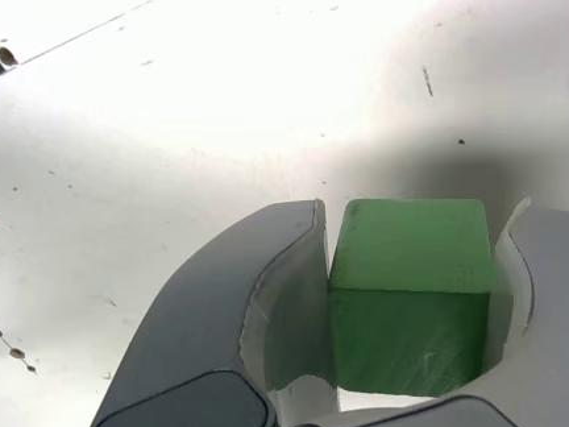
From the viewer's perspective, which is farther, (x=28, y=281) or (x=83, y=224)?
(x=28, y=281)

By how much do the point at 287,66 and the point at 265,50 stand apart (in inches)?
0.45

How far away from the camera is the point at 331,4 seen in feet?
0.692

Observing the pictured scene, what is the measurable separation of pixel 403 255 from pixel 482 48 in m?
0.123

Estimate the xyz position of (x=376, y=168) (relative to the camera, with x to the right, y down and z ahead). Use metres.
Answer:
(0.044, -0.021, 0.244)

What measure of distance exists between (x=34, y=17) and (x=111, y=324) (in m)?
0.187

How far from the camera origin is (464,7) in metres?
0.201

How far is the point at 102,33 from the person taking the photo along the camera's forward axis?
0.776ft

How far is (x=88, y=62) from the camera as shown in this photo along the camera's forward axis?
0.245 meters

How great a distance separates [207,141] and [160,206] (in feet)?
0.164

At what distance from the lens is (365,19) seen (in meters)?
0.211

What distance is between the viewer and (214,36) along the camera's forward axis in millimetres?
227

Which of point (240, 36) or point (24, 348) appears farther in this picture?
point (24, 348)

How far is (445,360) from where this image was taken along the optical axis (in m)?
0.119

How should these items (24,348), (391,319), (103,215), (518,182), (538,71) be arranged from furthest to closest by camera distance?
(24,348) > (103,215) > (518,182) > (538,71) > (391,319)

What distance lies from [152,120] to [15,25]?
6.9cm

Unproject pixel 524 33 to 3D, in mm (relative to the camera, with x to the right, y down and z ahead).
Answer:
(95, -71, 201)

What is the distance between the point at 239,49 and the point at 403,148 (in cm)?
8.5

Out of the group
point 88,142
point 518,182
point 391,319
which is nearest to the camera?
point 391,319

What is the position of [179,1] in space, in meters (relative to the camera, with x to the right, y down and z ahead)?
(-0.043, -0.087, 0.223)

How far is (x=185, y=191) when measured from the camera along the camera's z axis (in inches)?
10.72

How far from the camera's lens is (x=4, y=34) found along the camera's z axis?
24.6 cm

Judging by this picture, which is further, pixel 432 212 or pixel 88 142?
pixel 88 142
